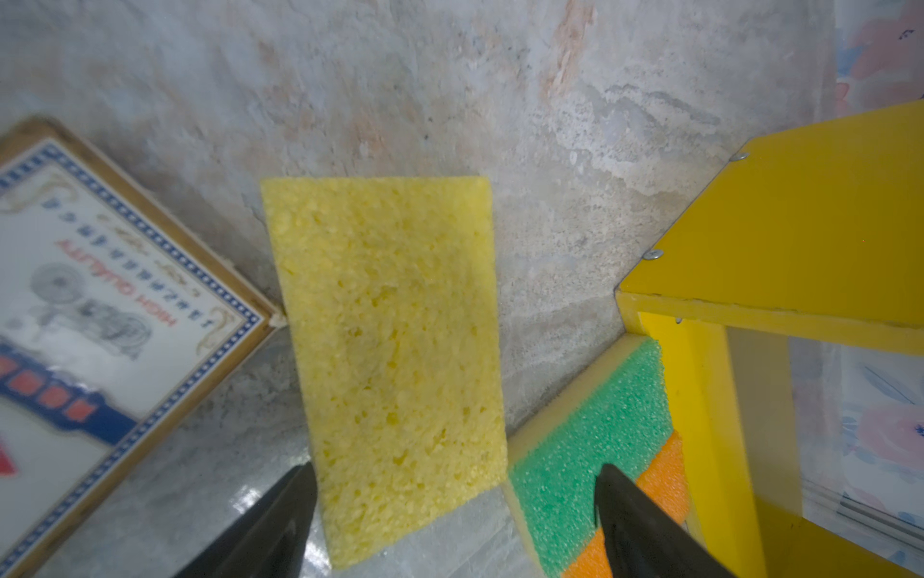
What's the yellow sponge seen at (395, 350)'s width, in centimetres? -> Around 7 cm, I'd say.
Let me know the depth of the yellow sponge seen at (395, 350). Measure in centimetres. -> It's about 11 cm away.
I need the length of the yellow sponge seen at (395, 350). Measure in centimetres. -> I'd say 12 cm.
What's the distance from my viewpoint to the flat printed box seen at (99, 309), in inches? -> Maybe 3 in.
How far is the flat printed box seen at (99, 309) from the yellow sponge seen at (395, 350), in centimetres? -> My estimate is 7 cm.
